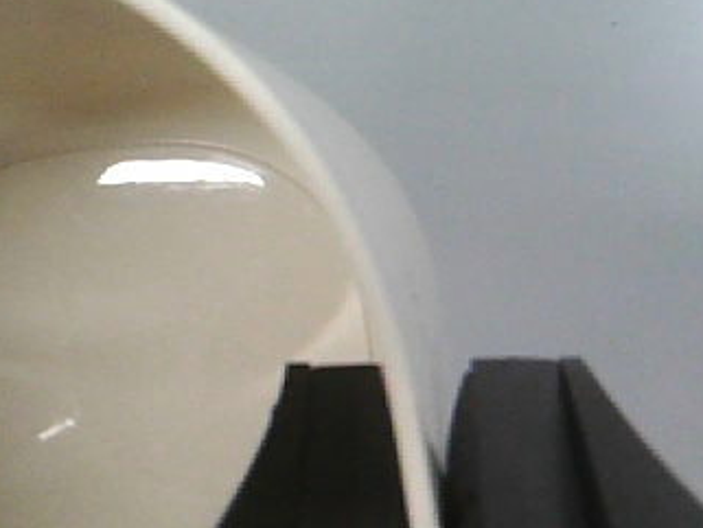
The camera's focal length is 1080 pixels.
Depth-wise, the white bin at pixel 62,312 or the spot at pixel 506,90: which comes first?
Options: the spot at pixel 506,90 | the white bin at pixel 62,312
the white bin at pixel 62,312

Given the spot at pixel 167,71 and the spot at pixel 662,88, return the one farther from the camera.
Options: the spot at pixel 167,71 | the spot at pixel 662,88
the spot at pixel 662,88

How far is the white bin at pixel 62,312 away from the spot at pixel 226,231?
0.1 ft

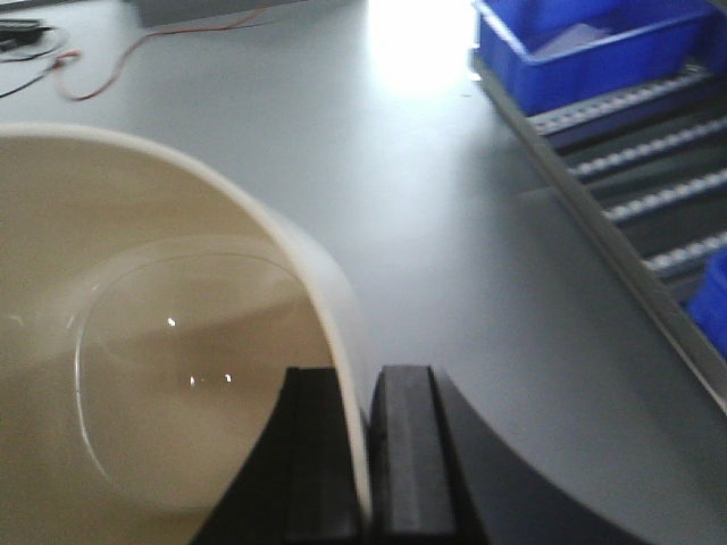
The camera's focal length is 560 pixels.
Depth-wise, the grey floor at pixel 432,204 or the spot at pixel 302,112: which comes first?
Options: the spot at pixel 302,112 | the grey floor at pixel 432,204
the grey floor at pixel 432,204

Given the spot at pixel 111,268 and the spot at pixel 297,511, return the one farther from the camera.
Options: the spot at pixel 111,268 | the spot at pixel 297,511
the spot at pixel 111,268

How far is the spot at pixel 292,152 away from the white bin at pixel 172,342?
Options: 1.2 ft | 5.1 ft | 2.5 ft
5.1 ft

